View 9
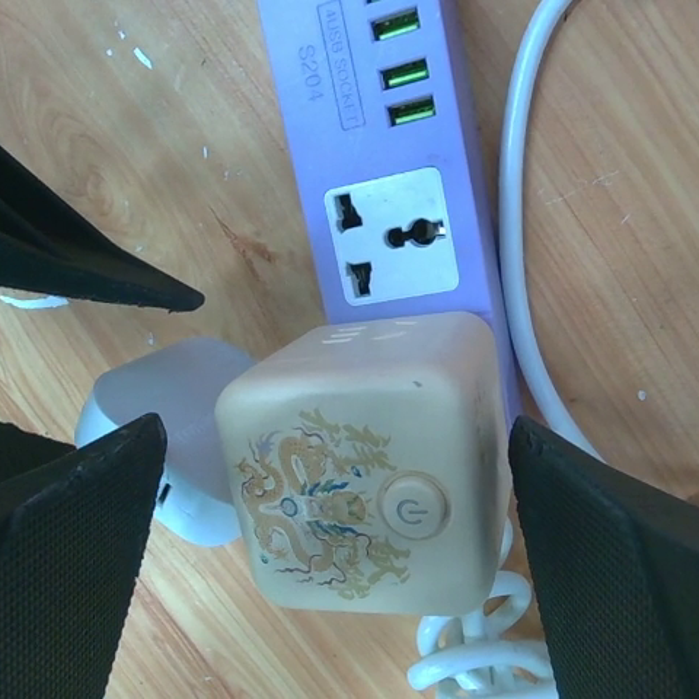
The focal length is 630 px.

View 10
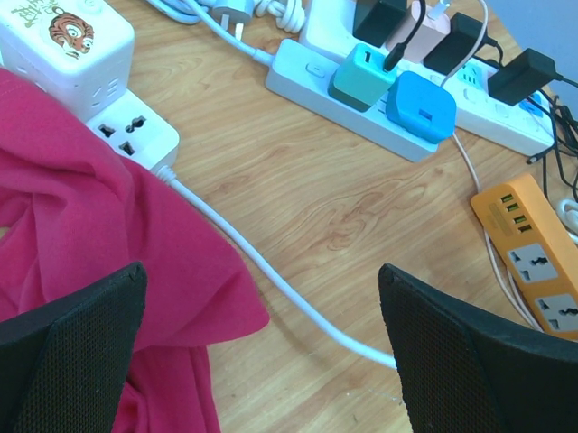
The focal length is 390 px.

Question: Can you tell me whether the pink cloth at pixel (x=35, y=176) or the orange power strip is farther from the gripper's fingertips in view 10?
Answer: the orange power strip

